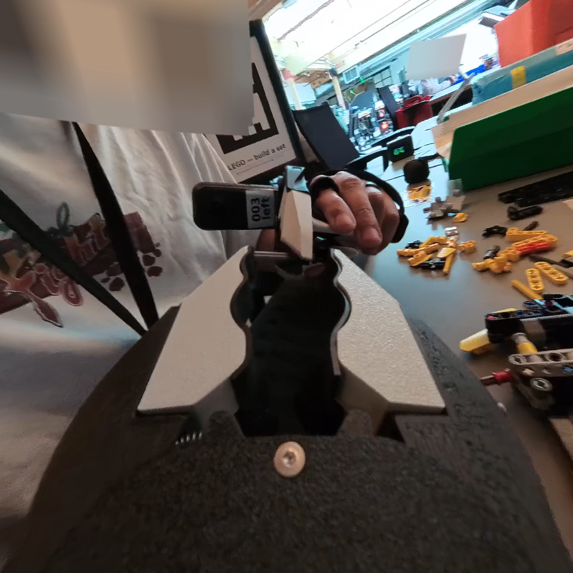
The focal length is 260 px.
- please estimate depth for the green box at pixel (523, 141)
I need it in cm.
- Around 35.3 centimetres.
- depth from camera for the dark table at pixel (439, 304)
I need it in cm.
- Around 23.8 centimetres.
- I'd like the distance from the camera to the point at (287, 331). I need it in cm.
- Around 25.3 centimetres.
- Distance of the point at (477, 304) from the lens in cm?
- Around 22.1 centimetres.
